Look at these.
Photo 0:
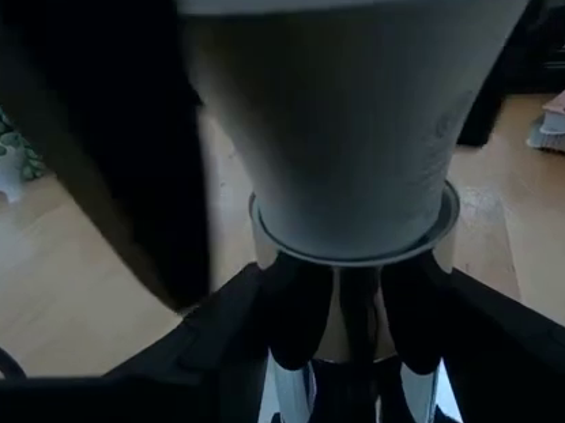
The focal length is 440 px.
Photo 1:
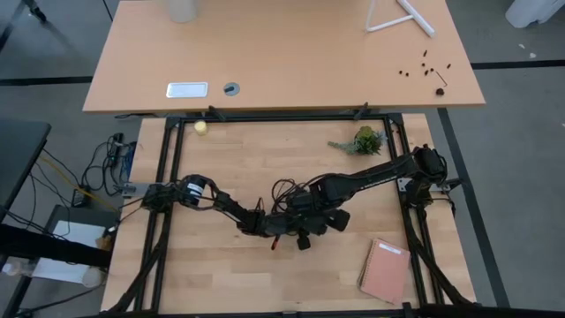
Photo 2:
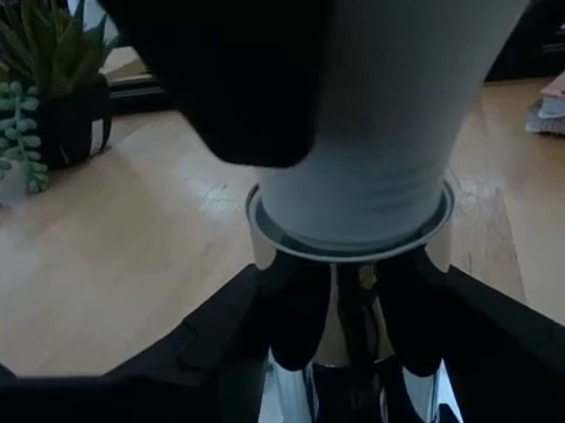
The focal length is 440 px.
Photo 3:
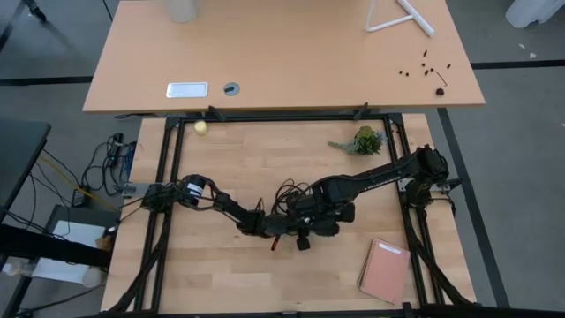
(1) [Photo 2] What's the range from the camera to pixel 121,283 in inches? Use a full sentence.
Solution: Pixel 121,283 is at a depth of 8.3 in.
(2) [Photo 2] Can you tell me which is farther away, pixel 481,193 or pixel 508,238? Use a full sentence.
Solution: Of pixel 481,193 and pixel 508,238, the one with the larger depth is pixel 481,193.
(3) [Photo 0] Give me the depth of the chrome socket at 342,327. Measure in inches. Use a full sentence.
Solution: The range from the camera to the chrome socket at 342,327 is 3.3 in.
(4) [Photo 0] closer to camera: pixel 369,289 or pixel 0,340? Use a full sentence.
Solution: Of the two, pixel 369,289 and pixel 0,340, the one nearest the camera is pixel 369,289.
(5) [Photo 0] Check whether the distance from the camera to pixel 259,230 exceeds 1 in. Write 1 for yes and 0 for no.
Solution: 1
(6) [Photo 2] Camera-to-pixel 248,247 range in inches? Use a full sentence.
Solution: From the lens, pixel 248,247 is about 8.4 in away.
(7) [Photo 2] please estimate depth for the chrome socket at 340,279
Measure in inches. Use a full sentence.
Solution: Measured from the camera, the chrome socket at 340,279 is 3.1 in away.
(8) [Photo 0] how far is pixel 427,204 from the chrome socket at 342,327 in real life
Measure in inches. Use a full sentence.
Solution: The chrome socket at 342,327 and pixel 427,204 are 1.1 in apart.
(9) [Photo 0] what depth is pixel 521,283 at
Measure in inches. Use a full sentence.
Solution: The camera sees pixel 521,283 at a depth of 6.6 in.
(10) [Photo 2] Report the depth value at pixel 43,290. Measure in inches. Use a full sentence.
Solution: Measured from the camera, pixel 43,290 is 8.6 in away.
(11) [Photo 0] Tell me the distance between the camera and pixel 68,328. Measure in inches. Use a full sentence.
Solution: Looking through the camera, pixel 68,328 is about 7.2 in away.
